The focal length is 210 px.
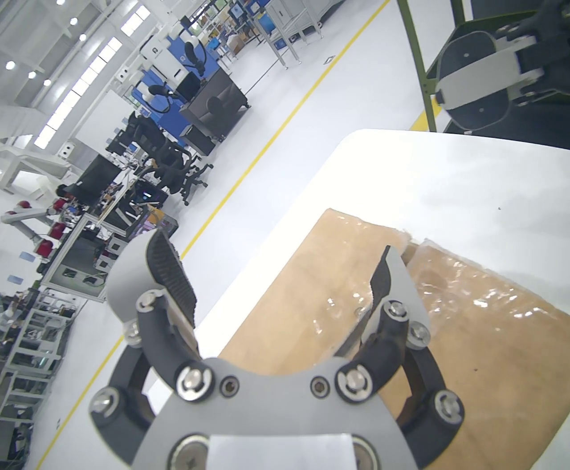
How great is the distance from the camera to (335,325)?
200 mm

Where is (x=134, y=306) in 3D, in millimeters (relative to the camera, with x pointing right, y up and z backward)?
(-59, -29, -86)

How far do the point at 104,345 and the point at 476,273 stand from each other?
3.448 m

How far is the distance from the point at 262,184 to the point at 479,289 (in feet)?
6.498

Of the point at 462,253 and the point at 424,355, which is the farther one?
the point at 462,253

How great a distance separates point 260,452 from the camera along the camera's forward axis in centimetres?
5.2

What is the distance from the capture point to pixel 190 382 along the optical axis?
2.42 inches

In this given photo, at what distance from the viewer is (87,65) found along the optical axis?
438.4 centimetres

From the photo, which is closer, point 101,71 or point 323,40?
point 323,40

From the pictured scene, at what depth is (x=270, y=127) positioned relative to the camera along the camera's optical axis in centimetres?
255.1

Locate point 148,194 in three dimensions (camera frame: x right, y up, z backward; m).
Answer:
(-2.339, 0.780, -3.796)

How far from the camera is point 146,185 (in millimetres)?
3701

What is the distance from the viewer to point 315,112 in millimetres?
2104

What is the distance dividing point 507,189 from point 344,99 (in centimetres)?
202.6

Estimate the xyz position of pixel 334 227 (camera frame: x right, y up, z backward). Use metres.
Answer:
(0.069, 0.013, -0.257)

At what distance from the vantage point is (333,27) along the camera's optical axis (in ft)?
9.922

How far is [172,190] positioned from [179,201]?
0.912 feet

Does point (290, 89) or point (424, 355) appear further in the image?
point (290, 89)

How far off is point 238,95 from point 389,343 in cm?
401.4

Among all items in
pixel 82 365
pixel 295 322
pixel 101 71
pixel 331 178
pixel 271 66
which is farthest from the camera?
pixel 101 71

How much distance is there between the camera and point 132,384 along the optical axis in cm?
7.2

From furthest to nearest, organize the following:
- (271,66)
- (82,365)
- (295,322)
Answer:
1. (271,66)
2. (82,365)
3. (295,322)

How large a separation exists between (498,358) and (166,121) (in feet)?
15.690
